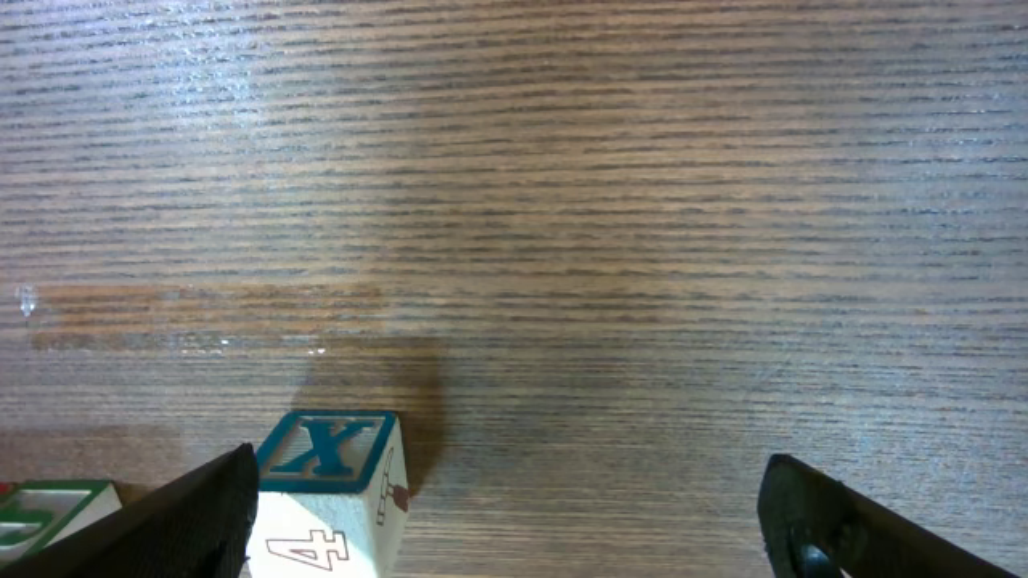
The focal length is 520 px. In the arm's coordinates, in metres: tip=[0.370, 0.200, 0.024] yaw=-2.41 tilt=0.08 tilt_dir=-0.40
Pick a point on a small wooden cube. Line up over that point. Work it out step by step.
Small wooden cube: pixel (333, 500)
Going straight down, the gripper lands at: (514, 384)
Gap right in the picture: about -0.036 m
Gap up in the picture: about -0.011 m
Picture right, in the arm's axes = (cos(yaw), sin(yaw)) = (cos(-2.41), sin(-2.41)) = (-0.744, -0.668)
Picture up, in the arm's axes = (-sin(yaw), cos(yaw)) = (0.668, -0.744)
Move = gap right * picture right + gap up * picture up = -0.036 * (-0.744, -0.668) + (-0.011) * (0.668, -0.744) = (0.019, 0.032) m
Goal = tip + move = (0.370, 0.200) + (0.019, 0.032) = (0.389, 0.232) m
Length of the move = sqrt(0.019^2 + 0.032^2) = 0.037 m
Lined up before moving (within 0.02 m)? 0.037 >= 0.02, so no
